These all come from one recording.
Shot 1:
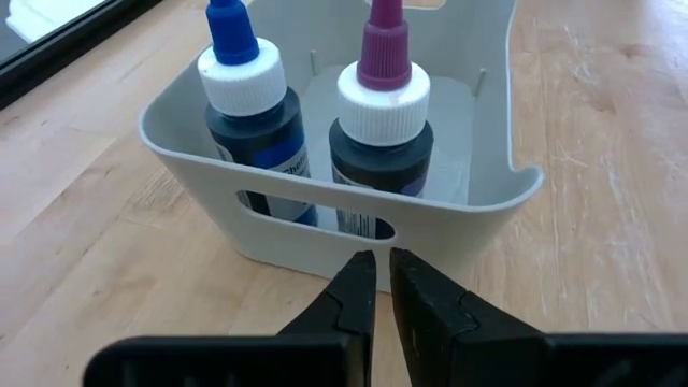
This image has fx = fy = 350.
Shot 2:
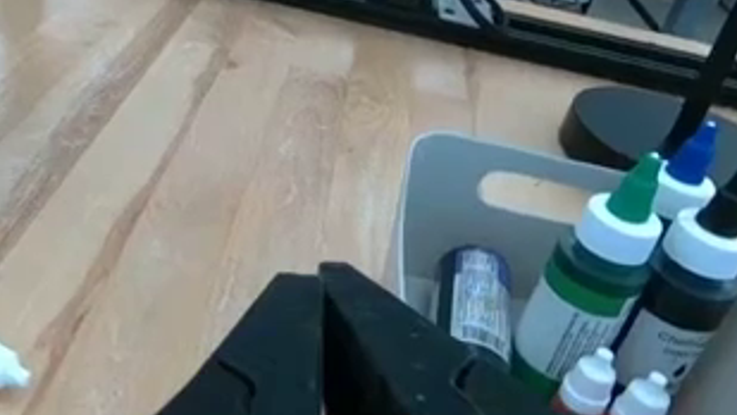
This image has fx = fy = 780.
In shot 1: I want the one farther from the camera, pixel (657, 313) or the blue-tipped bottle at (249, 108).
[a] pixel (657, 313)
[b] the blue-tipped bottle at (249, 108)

[a] pixel (657, 313)

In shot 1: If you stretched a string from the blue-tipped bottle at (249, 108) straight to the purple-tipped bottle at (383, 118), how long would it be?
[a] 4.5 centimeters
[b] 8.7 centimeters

[a] 4.5 centimeters

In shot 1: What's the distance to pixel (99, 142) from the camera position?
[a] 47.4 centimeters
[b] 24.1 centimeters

[b] 24.1 centimeters

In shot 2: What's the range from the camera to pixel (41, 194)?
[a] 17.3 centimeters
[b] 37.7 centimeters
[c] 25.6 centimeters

[b] 37.7 centimeters

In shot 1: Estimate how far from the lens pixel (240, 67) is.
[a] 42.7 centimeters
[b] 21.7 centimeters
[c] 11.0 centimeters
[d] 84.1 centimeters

[c] 11.0 centimeters

